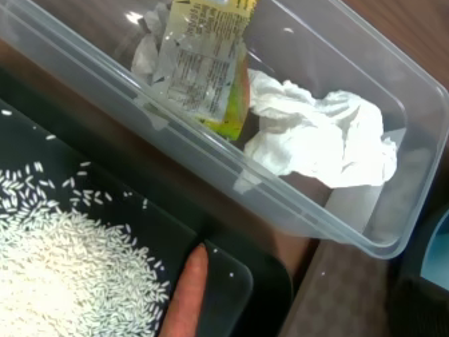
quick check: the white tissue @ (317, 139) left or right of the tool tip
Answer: Right
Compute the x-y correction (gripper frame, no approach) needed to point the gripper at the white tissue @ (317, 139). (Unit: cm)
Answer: Right by 9.5 centimetres; down by 5.8 centimetres
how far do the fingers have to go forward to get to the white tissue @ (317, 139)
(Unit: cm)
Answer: 20.5 centimetres
